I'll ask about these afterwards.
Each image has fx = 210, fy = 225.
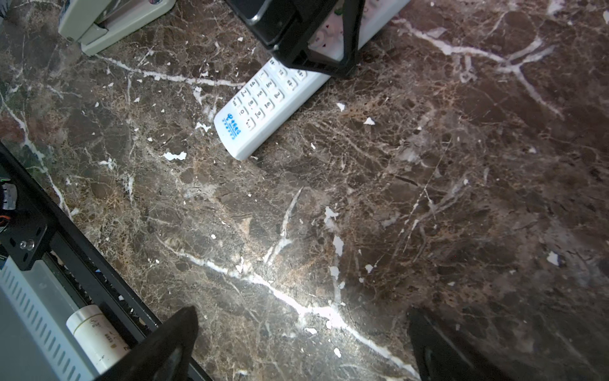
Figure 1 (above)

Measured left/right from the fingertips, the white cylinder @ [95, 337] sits 0.202 meters to the left.
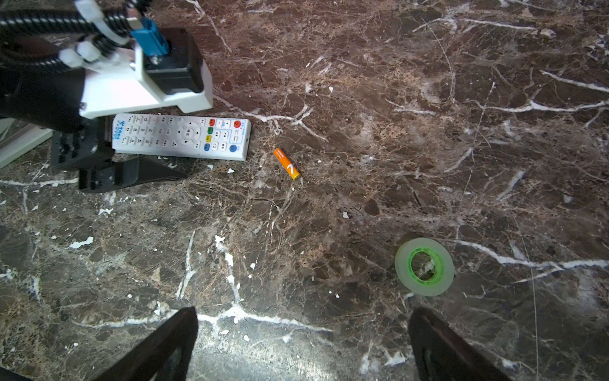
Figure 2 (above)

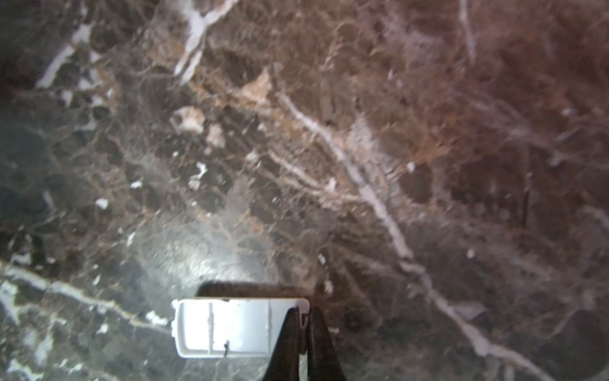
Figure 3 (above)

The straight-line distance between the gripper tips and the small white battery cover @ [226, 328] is 0.038 meters.
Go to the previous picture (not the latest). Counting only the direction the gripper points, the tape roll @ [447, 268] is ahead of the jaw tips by 0.090 meters.
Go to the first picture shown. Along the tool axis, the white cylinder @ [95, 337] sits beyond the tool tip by 0.070 meters.
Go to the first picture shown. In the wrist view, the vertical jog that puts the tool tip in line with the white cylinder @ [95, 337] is 0.121 meters down.
